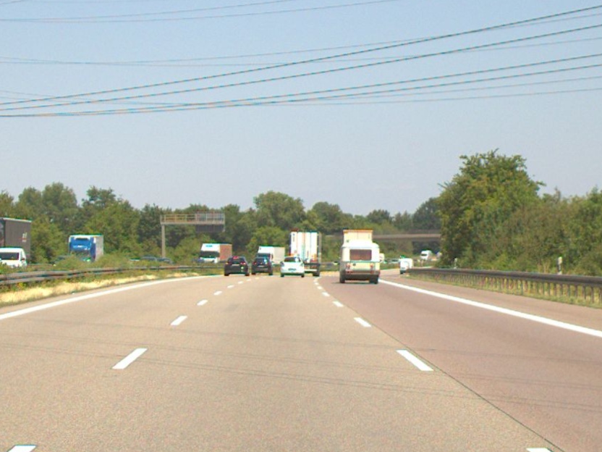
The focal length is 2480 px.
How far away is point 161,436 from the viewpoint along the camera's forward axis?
1976cm

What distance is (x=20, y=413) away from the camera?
892 inches

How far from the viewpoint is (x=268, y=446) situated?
62.9 feet

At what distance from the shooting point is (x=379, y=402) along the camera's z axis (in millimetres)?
24671

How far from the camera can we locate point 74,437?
19.5m

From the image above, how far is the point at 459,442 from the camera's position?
64.2ft

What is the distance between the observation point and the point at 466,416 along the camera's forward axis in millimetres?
22628

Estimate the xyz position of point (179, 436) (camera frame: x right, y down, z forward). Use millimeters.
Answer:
(-976, 1669, 19792)

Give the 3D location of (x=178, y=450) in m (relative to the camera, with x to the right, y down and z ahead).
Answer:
(-0.92, 1.68, 18.69)

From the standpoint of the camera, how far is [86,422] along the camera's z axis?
21.4 m

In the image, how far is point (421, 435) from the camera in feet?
66.1

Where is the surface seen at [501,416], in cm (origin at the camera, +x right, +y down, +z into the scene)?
(182, 172, 2254)
